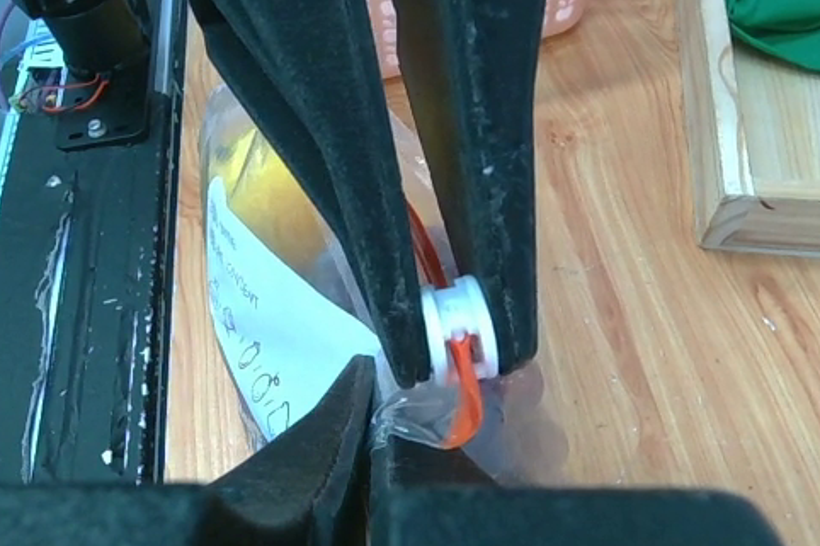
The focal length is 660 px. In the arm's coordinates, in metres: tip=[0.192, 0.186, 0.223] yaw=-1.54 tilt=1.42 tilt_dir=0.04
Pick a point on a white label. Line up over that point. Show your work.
White label: at (286, 339)
Where the gripper would land: (376, 375)
Gap right in the picture ≈ -0.023 m
Gap up in the picture ≈ 0.013 m
Picture right, in the arm's axes = (cos(yaw), sin(yaw)) = (cos(-1.54), sin(-1.54)) = (0.031, -1.000)
Picture up, in the arm's axes = (-sin(yaw), cos(yaw)) = (1.000, 0.031)
Move = gap right × picture right + gap up × picture up = -0.023 × (0.031, -1.000) + 0.013 × (1.000, 0.031) = (0.012, 0.023) m
Goal = tip + move = (0.192, 0.186) + (0.012, 0.023) = (0.204, 0.209) m
Distance to move = √(0.012² + 0.023²) = 0.026 m
Already lined up (within 0.02 m)? 0.026 ≥ 0.02, so no
